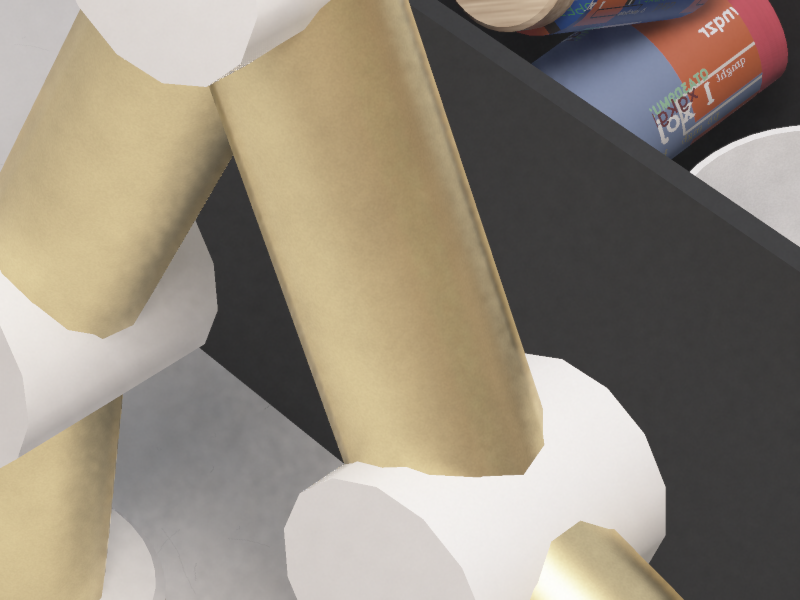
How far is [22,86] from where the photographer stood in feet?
4.621

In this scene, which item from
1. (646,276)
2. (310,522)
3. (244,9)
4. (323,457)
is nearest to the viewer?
(244,9)

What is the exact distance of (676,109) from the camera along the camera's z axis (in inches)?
49.45

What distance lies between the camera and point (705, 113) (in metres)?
1.268

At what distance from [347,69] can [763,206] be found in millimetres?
316

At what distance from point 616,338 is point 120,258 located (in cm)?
20.6

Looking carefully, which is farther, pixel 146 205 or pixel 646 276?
pixel 646 276

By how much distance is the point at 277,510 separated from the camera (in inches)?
47.94

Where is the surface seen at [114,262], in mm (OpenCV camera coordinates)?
(-89, -12, 974)

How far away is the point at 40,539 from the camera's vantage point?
3.516 ft

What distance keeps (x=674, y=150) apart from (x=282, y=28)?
0.437 meters

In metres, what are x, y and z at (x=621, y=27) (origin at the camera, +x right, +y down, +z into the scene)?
(0.090, -0.110, 1.261)

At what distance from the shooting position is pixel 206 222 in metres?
1.248

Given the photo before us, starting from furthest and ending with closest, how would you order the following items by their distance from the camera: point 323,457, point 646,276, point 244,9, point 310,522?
point 323,457 → point 646,276 → point 310,522 → point 244,9

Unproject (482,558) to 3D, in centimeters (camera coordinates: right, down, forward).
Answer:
(2.4, 7.5, 90.8)

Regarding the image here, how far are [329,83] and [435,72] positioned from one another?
0.784ft

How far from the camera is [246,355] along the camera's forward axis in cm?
126.4

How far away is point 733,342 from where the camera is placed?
1053mm

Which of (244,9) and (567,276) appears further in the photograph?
(567,276)

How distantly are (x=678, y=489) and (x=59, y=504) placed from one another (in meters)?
0.218

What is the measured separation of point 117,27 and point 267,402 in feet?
1.323

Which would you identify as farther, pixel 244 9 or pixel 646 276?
pixel 646 276

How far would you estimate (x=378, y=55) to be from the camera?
879mm
